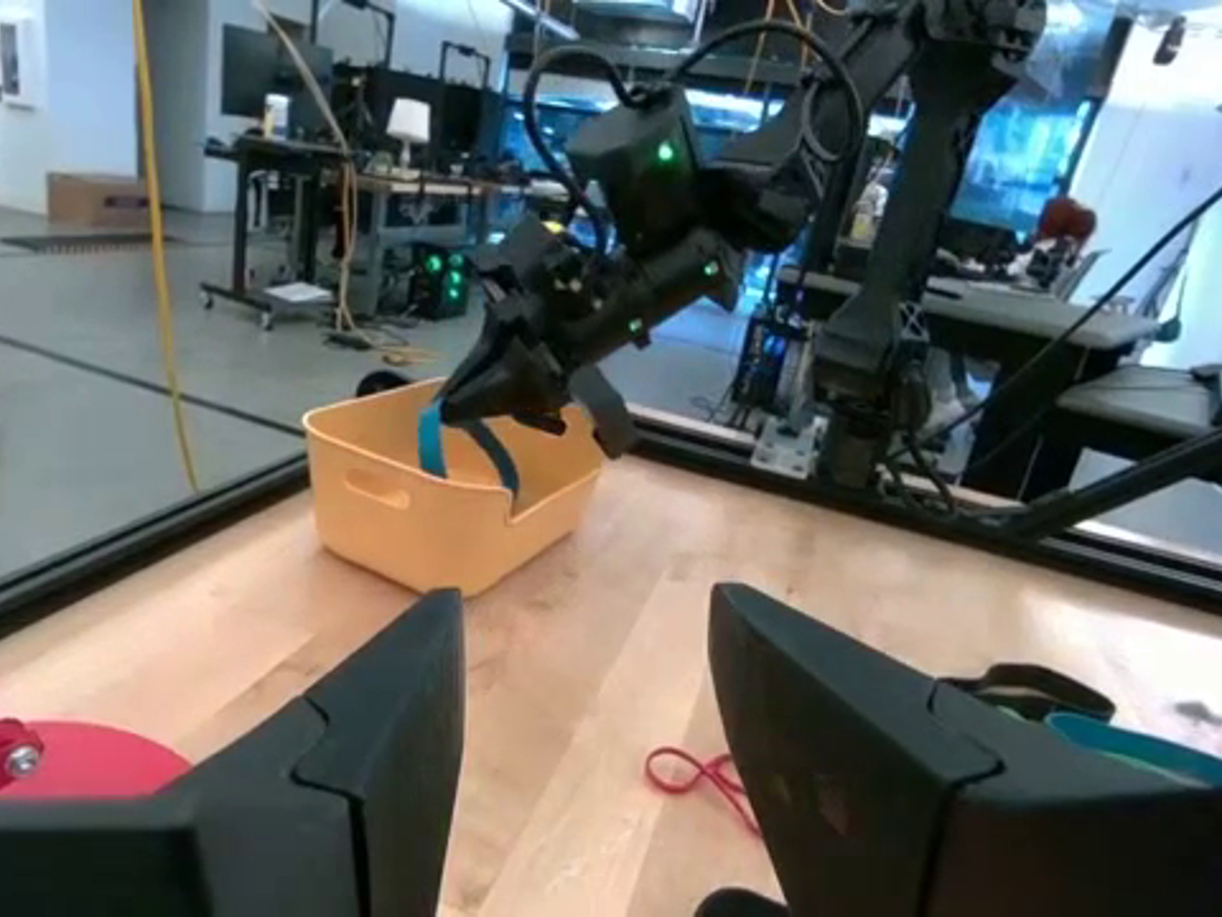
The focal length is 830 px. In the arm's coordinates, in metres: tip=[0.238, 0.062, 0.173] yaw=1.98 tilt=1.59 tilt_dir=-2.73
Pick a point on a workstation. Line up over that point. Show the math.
Workstation: pixel (535, 645)
Spot straight below the gripper: below the picture
Gap right in the picture ≈ 0.033 m
Gap up in the picture ≈ 0.284 m
Picture right, in the arm's axes = (cos(yaw), sin(yaw)) = (cos(1.98), sin(1.98)) = (-0.398, 0.917)
Picture up, in the arm's axes = (-sin(yaw), cos(yaw)) = (-0.917, -0.398)
Move = gap right × picture right + gap up × picture up = 0.033 × (-0.398, 0.917) + 0.284 × (-0.917, -0.398) = (-0.274, -0.083) m
New position = tip + move = (0.238, 0.062) + (-0.274, -0.083) = (-0.036, -0.021) m
Distance to move = √((-0.274)² + (-0.083)²) = 0.286 m
Lined up before the move (within 0.02 m)? 0.286 ≥ 0.02, so no
